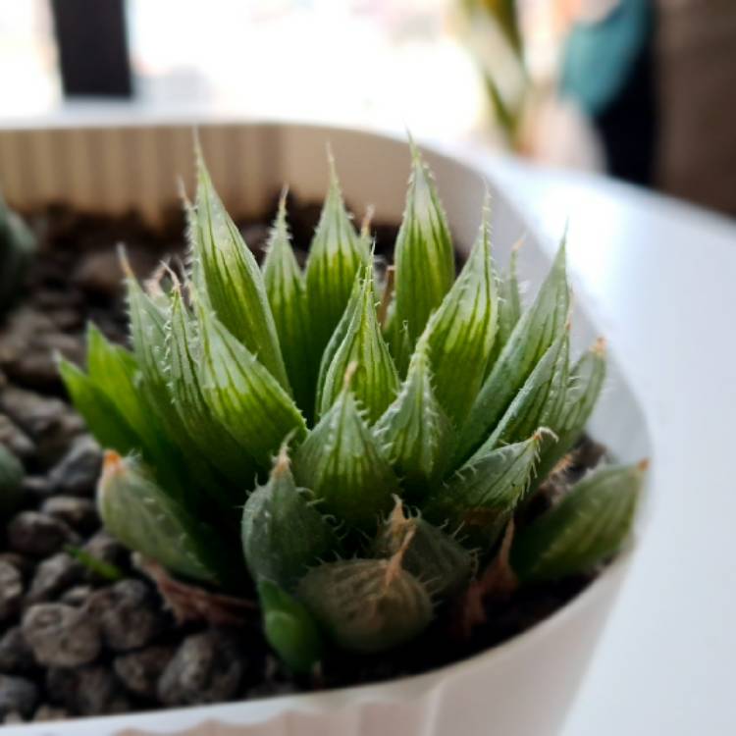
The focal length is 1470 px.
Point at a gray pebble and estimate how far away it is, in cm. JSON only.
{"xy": [202, 670], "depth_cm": 16.3}
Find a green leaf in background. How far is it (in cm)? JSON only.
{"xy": [235, 278], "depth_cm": 14.9}
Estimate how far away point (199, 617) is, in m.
0.172
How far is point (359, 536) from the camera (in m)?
0.150
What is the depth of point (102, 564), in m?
0.180
